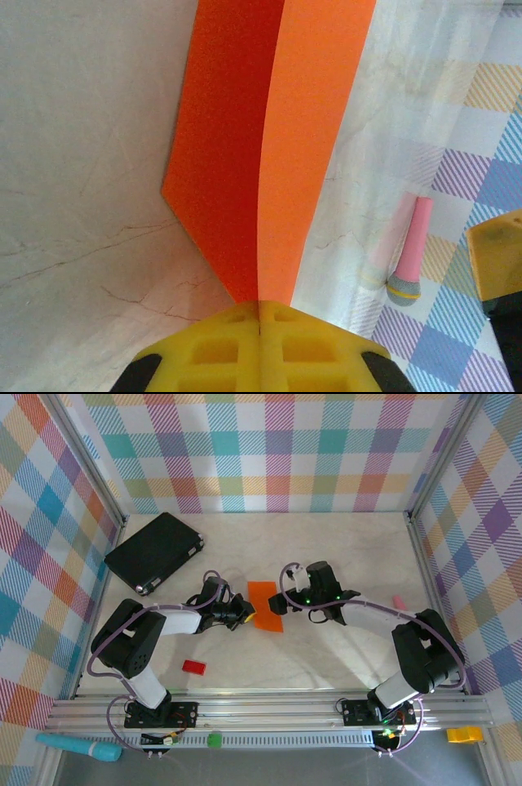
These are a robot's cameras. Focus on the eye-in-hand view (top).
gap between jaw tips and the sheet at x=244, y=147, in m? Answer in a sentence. The distance from the fingertips to the sheet at x=244, y=147 is 0.050 m.
